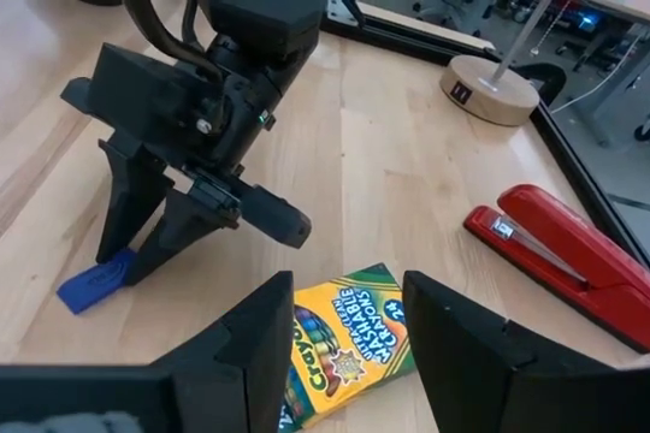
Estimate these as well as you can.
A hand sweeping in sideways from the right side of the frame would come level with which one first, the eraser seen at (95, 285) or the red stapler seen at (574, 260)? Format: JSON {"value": "the red stapler"}
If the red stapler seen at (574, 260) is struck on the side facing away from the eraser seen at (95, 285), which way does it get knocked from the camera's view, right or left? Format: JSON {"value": "left"}
